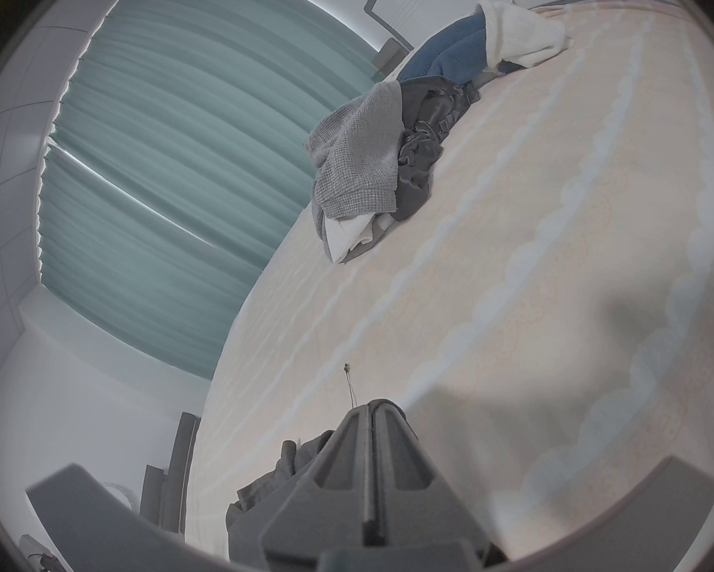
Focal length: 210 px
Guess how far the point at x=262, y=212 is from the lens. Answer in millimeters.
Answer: 1371 mm
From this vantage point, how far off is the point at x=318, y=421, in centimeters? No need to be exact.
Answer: 17 cm
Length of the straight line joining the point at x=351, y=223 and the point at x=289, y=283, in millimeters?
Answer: 314 mm
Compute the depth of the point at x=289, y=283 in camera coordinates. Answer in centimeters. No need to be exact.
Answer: 49 cm
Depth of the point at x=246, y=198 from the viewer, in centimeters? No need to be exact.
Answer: 130 cm
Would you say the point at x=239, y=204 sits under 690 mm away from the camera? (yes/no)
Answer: No
